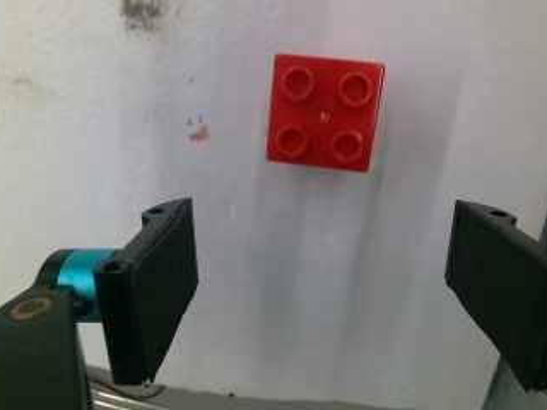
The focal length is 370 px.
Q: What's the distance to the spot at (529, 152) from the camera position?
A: About 13.7 centimetres
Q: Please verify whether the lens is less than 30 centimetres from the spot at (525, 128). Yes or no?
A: Yes
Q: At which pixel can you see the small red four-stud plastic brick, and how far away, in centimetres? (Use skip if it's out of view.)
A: (325, 111), 10.8 centimetres
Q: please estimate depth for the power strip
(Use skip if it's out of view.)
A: skip
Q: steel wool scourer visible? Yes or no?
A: No
